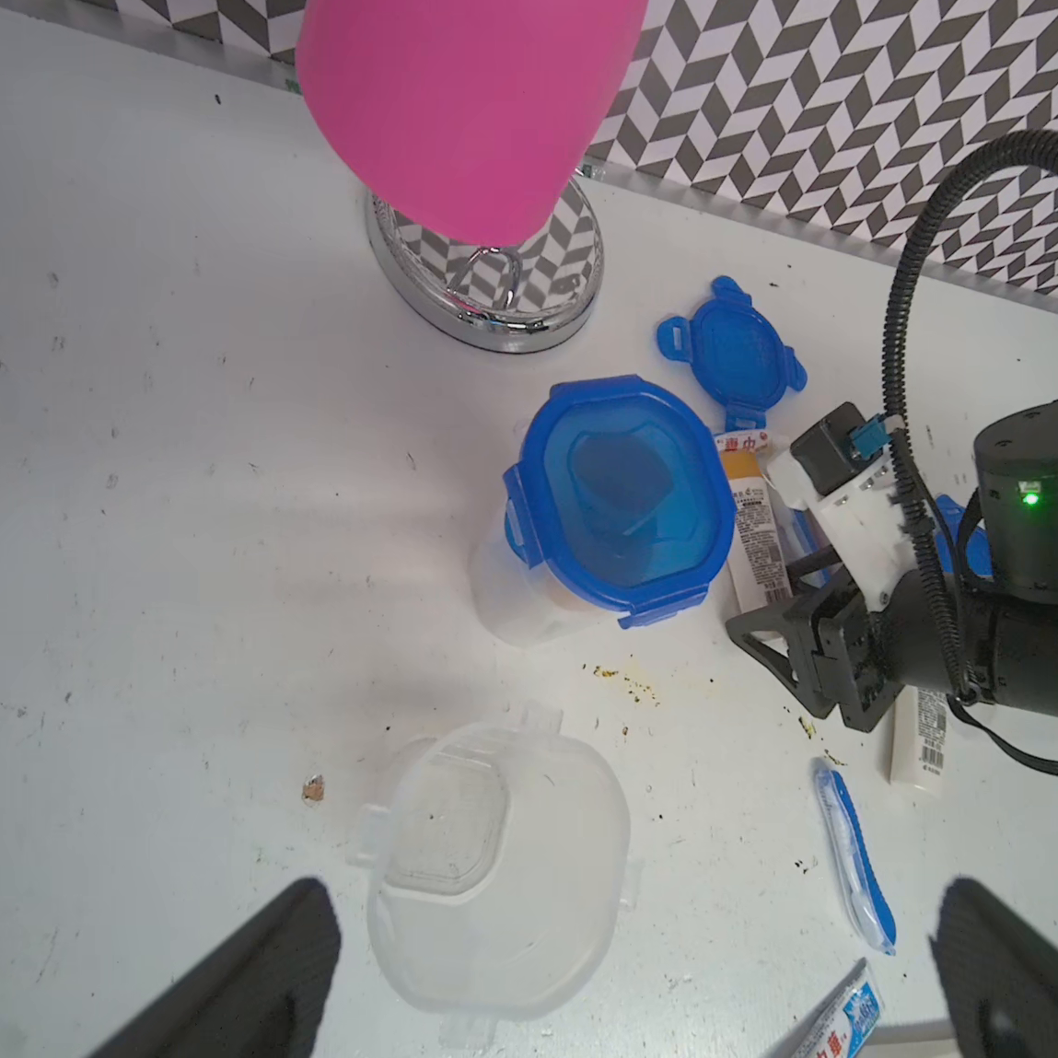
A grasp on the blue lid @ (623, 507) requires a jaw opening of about 8.5 centimeters.
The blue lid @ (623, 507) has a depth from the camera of 23.3 centimeters.
